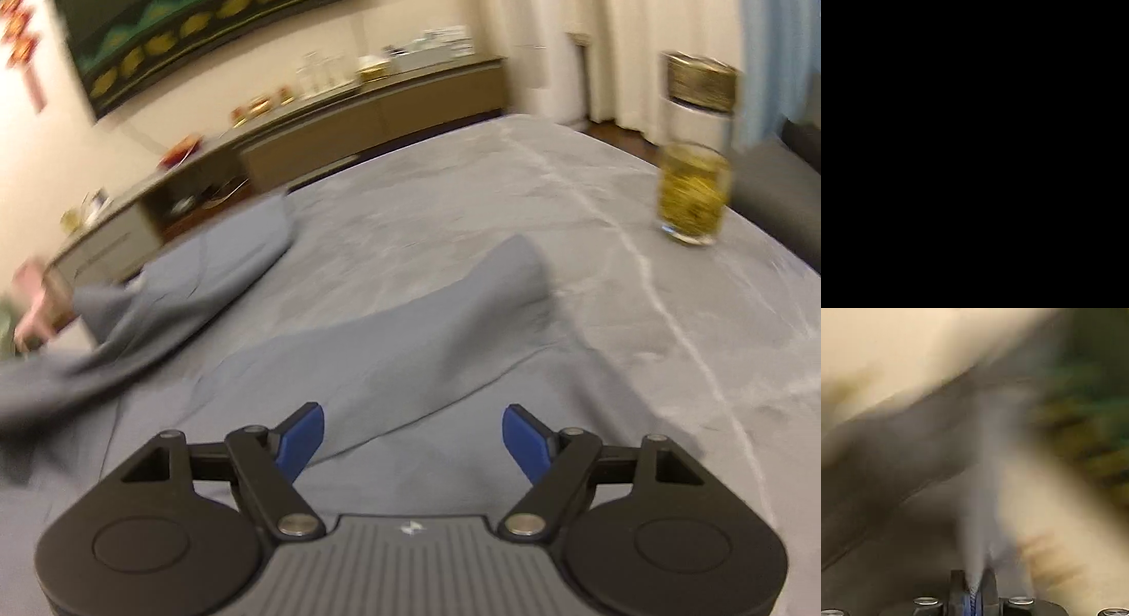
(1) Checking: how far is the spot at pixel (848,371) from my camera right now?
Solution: 1.97 metres
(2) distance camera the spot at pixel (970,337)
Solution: 1.92 metres
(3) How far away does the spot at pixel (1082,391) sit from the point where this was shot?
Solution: 1.81 metres
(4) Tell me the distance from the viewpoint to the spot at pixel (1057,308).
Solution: 1.79 metres
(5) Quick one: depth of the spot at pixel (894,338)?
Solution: 1.94 metres
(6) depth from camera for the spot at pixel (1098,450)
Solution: 1.84 metres
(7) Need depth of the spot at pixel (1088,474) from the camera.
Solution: 1.91 metres
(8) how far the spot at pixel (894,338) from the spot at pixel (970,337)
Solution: 0.34 metres
